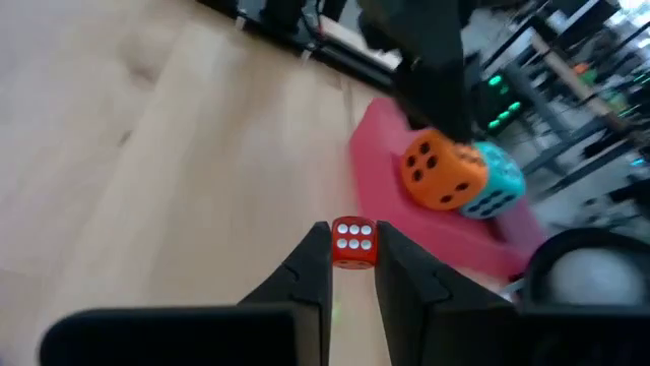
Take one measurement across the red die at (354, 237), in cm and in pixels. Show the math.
Real size ≈ 1.6 cm
Edges: (354, 217), (354, 268)
Size in the image = 268 - 217 = 51 px
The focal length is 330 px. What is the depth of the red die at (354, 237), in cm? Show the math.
Distance = focal length · real size / size in the image = 330 · 1.6 / 51 = 10.4 cm
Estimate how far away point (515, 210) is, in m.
0.467
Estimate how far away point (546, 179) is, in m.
3.374
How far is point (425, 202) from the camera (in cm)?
42.2
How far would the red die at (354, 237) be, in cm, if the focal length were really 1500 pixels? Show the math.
Distance = focal length · real size / size in the image = 1500 · 1.6 / 51 = 47.1 cm
